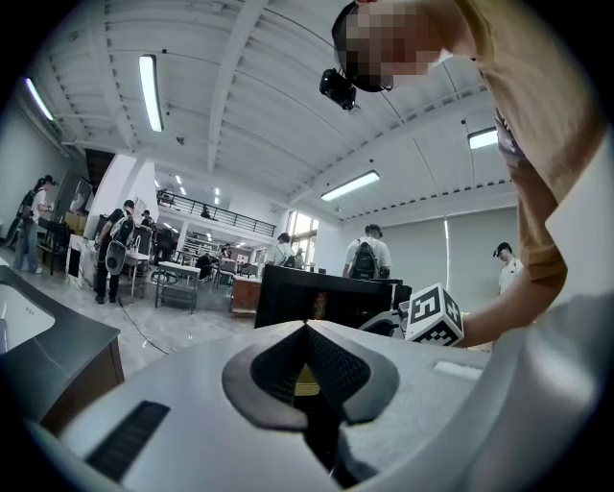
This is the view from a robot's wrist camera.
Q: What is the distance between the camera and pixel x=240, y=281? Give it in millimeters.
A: Estimated at 2565 mm.
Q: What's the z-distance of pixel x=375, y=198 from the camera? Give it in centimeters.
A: I'd estimate 297.1 cm.
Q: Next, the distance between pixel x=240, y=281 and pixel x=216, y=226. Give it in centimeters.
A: About 271.3 cm apart.
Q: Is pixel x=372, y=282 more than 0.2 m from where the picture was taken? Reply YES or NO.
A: YES.
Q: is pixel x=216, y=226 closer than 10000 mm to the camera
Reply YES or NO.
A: YES.
